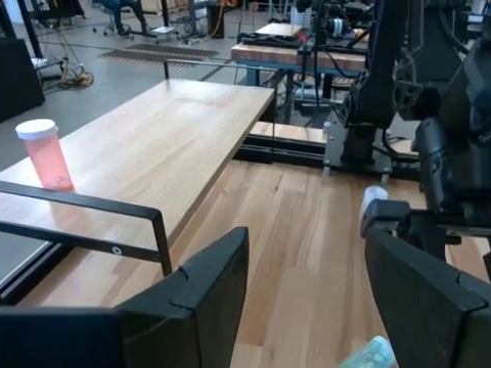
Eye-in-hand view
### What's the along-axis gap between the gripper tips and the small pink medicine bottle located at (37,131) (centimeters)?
15.7 cm

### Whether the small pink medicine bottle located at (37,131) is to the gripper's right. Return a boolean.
false

